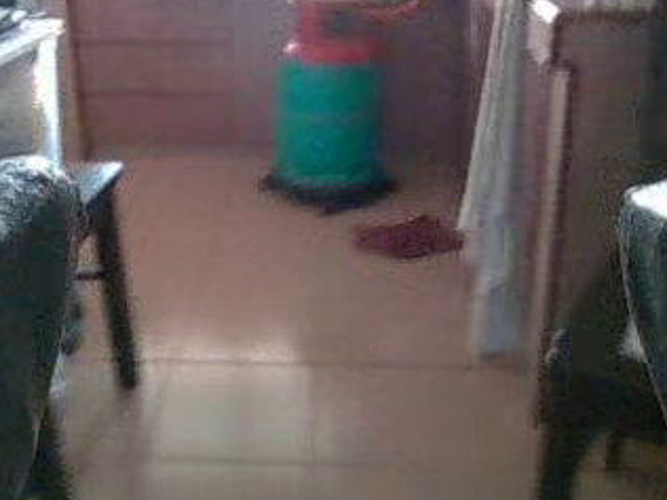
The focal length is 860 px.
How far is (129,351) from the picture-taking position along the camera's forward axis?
1.49m

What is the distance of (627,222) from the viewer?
10.6 cm

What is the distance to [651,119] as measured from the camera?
110.2 centimetres

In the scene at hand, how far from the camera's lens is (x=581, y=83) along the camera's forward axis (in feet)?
3.85

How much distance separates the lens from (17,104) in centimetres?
118.1

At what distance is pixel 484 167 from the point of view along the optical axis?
1.43 metres

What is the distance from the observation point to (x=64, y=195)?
3.70 inches

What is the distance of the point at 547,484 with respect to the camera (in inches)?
36.34
